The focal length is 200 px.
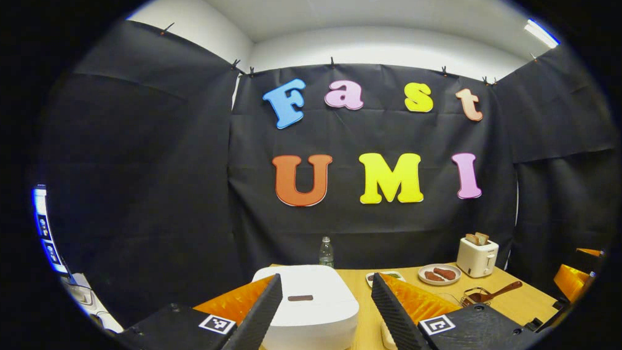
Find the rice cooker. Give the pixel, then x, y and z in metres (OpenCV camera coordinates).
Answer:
[311, 318], at (-0.009, 0.271, 0.246)

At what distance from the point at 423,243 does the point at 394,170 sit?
1.520ft

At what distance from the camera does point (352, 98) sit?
1.017 m

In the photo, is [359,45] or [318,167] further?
[359,45]

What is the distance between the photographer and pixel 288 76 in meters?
1.110

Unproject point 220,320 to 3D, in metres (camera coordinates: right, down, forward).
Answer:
(-0.047, 0.076, 0.061)

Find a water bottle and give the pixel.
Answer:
(326, 252)

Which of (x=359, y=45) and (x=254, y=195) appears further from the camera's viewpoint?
(x=359, y=45)

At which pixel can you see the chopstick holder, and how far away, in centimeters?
(476,298), 27.0 centimeters

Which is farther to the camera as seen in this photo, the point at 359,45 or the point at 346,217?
the point at 359,45

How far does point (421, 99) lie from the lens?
0.949 metres

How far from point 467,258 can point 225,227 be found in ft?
3.792

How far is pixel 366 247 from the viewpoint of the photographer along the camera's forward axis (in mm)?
886

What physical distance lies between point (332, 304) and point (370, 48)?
1.710 m

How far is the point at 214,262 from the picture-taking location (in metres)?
0.808

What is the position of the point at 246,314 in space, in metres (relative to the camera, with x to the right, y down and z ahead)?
(-0.038, 0.083, 0.076)

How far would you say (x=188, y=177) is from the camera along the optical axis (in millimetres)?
784

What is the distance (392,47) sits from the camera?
3.680 ft

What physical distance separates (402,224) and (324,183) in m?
0.465

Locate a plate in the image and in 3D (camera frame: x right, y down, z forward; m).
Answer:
(439, 274), at (0.519, 0.458, 0.579)

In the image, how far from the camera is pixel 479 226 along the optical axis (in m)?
0.720

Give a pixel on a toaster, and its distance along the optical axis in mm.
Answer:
(477,255), 473 mm
